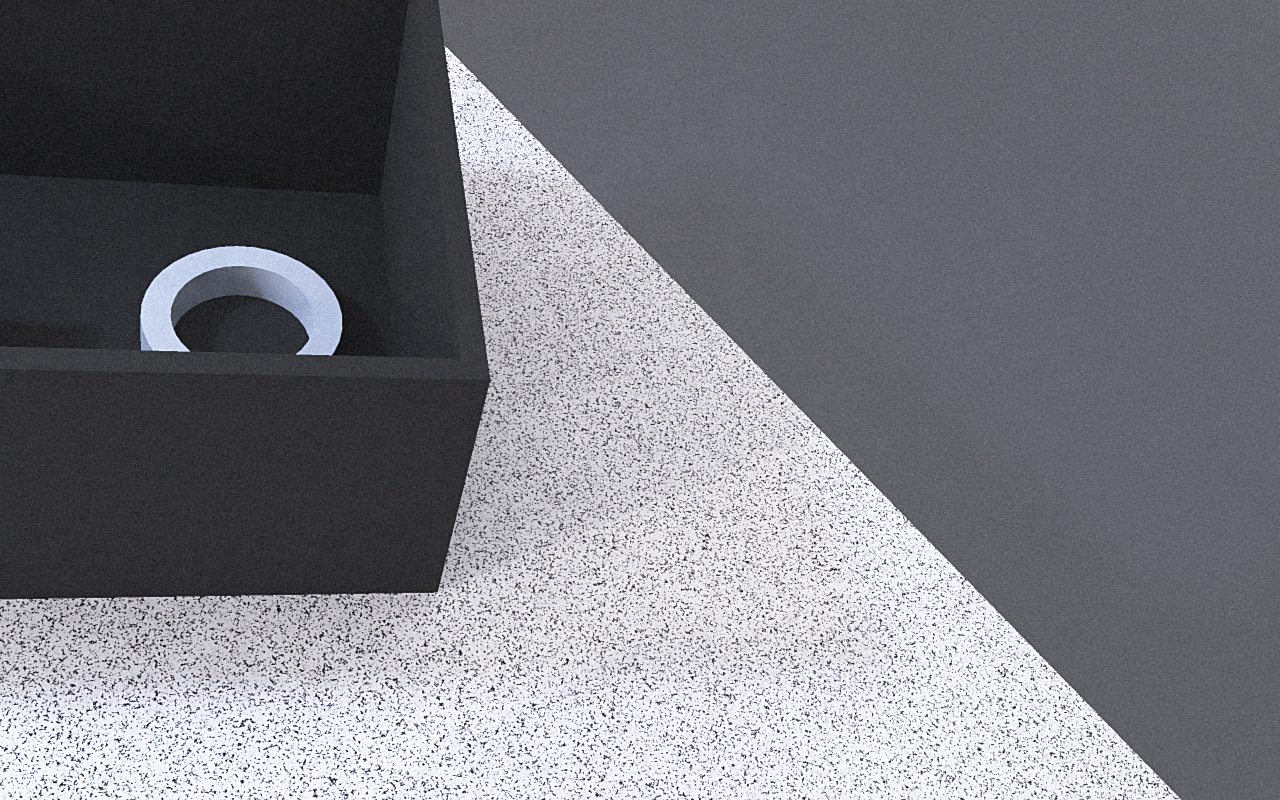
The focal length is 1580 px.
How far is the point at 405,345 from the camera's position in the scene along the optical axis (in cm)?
85.6

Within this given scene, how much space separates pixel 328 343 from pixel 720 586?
9.88 inches

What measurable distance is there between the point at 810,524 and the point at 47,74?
491mm

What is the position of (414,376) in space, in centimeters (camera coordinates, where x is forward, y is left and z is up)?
(67.4, 9.6, 1.0)

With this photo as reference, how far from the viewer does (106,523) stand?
2.354ft

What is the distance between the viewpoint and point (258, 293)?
0.901 m

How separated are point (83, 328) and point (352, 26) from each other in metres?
0.222

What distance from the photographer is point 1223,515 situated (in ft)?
6.390

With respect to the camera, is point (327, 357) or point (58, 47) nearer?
point (327, 357)

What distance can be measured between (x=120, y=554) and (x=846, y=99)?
1746mm

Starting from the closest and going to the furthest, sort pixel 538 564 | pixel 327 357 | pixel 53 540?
1. pixel 327 357
2. pixel 53 540
3. pixel 538 564

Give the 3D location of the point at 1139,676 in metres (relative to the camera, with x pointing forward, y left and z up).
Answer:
(1.756, -0.556, -0.308)

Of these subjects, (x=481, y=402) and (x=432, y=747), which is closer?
(x=481, y=402)

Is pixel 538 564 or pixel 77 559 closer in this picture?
pixel 77 559

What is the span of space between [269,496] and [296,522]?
0.025 metres

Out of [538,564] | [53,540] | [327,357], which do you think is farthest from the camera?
[538,564]

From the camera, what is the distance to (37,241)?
892mm

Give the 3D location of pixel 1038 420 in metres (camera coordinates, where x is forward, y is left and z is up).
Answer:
(1.979, -0.499, -0.026)

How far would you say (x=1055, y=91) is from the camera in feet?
8.054

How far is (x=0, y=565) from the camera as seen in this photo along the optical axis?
729mm

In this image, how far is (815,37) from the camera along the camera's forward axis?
2398mm

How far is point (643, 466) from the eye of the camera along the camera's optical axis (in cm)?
89.3

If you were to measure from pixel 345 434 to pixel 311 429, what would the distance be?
15 millimetres
